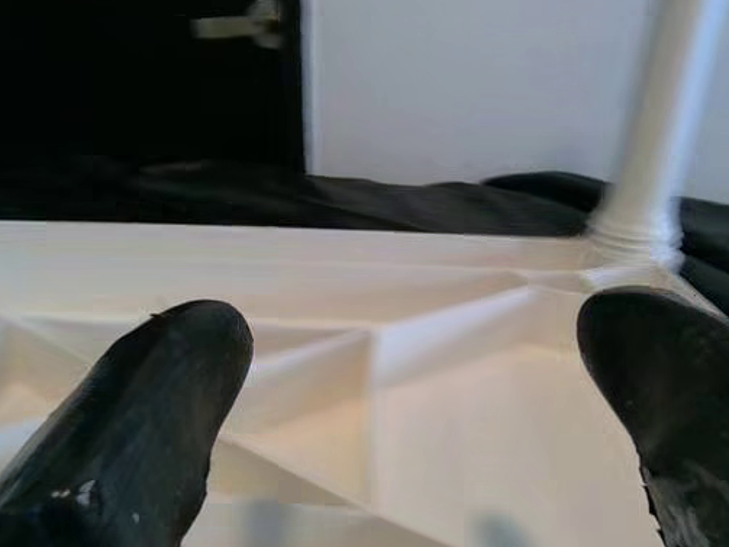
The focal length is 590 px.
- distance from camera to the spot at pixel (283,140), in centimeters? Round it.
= 80
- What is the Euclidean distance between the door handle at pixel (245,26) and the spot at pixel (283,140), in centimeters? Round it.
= 15
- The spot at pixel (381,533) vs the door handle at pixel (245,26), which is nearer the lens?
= spot at pixel (381,533)
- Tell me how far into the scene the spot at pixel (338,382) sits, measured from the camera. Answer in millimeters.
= 234
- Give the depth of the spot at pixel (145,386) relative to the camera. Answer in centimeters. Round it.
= 7
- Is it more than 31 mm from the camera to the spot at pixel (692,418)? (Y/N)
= Y.
